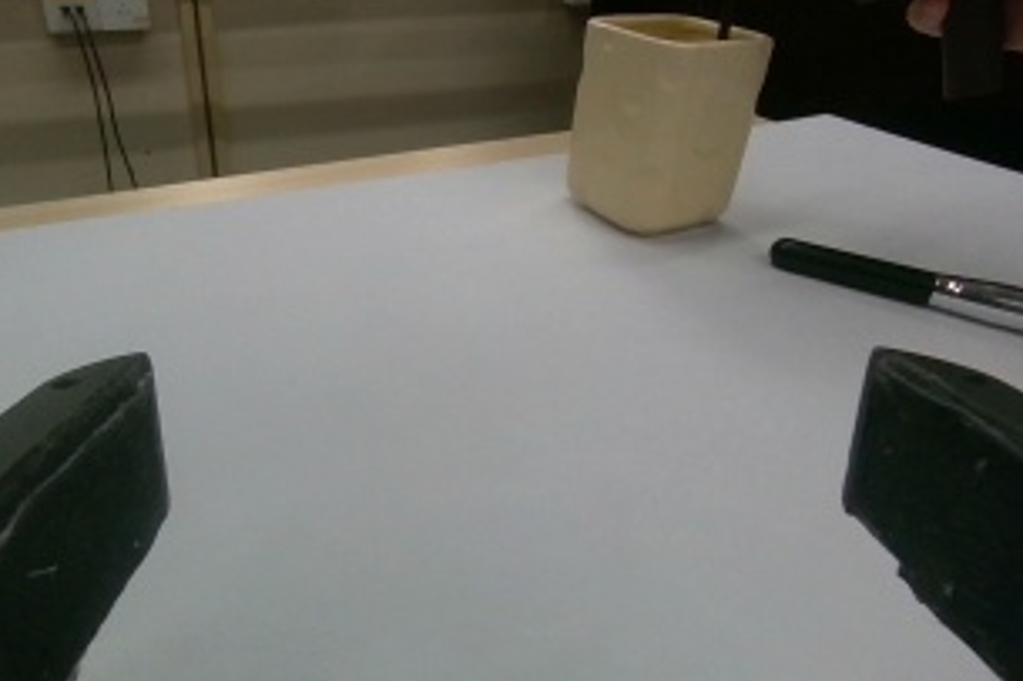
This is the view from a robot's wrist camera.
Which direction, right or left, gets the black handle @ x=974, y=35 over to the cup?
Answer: Left
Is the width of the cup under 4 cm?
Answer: No
